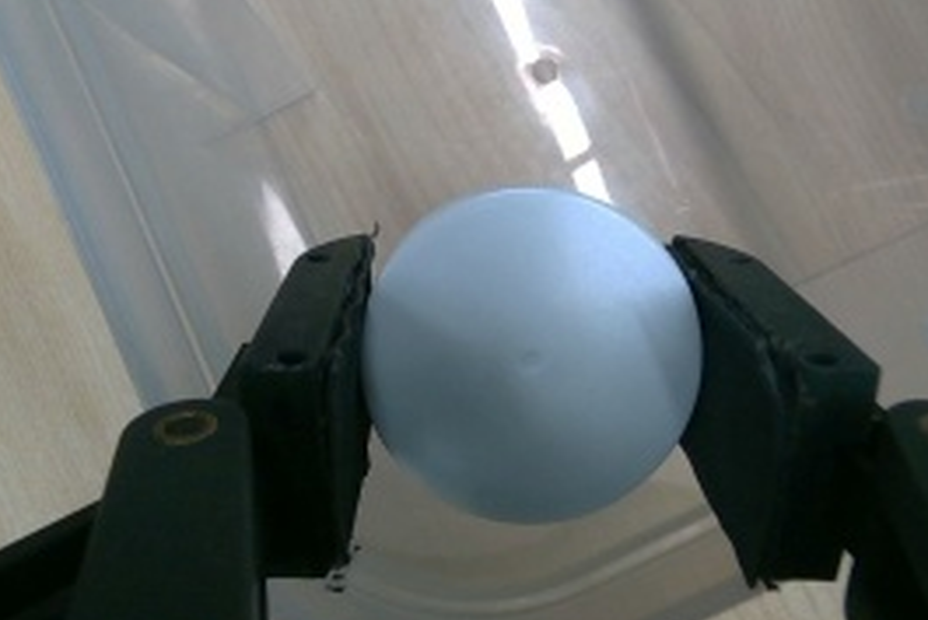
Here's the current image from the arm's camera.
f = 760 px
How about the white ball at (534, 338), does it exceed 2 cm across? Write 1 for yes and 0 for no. 1
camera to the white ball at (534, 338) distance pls ~0.083 m
